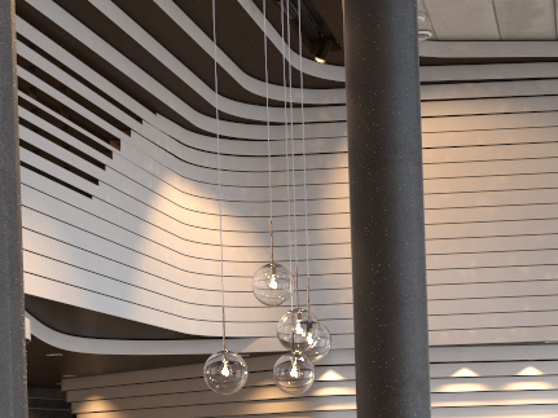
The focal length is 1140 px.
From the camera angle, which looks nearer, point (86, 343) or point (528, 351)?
point (86, 343)

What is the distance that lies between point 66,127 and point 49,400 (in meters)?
8.16

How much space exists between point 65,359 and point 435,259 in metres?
4.59

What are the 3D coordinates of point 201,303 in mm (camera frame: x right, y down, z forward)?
(-899, 1085, 13269)

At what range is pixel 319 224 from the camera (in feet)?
45.5

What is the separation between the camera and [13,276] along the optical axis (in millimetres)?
1555

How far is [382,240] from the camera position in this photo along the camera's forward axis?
5.74 m

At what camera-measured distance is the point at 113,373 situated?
1648 cm

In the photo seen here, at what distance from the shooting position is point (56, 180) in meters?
10.2

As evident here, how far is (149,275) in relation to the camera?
39.3ft

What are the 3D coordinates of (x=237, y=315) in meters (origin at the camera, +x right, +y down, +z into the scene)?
(-0.49, 1.25, 13.57)

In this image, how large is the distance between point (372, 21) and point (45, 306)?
516cm

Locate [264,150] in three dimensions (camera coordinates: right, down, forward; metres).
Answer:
(-0.17, -0.67, 14.03)

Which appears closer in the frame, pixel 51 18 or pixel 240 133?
pixel 51 18

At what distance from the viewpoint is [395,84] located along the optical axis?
5.90m

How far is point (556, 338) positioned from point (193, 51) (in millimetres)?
5347

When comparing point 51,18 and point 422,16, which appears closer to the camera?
point 51,18

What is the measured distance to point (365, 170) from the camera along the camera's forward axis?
5.84 metres

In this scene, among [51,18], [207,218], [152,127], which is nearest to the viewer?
[51,18]

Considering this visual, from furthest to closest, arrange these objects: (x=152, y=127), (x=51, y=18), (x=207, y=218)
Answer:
(x=207, y=218), (x=152, y=127), (x=51, y=18)

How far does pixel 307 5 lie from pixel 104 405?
7179mm

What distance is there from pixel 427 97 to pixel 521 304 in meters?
2.67

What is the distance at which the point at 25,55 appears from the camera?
9.85 m
